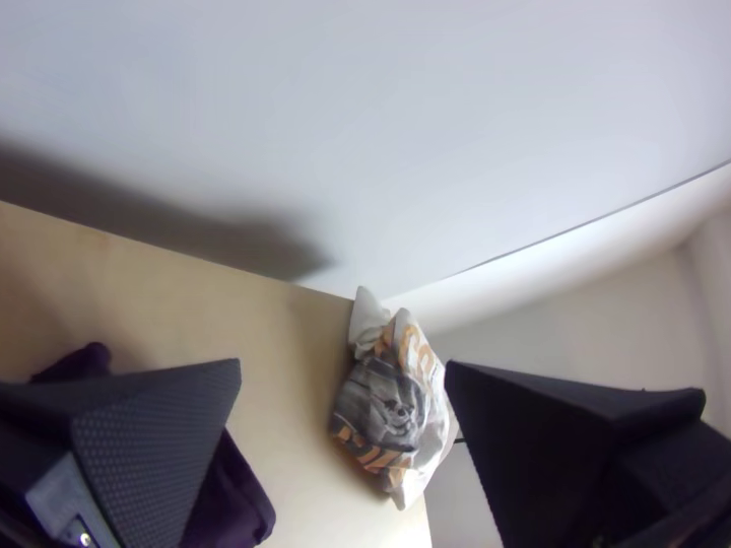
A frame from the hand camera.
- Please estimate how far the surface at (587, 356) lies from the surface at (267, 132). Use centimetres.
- 180.0 centimetres
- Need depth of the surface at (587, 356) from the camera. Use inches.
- 59.8 inches
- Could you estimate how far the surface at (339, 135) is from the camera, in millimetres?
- 431 millimetres
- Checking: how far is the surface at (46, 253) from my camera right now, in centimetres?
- 23.1 centimetres
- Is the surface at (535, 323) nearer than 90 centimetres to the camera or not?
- no
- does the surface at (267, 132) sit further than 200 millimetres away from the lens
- yes
